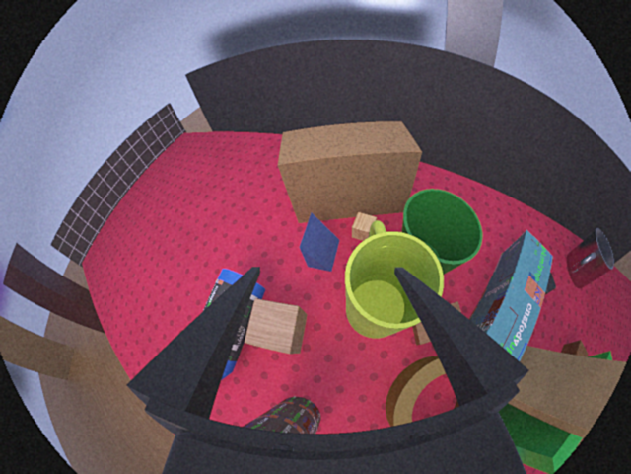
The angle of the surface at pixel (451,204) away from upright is 9°.
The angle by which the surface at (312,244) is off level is 59°.
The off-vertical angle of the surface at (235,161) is 90°.
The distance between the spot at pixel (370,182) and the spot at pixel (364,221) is 2 in.
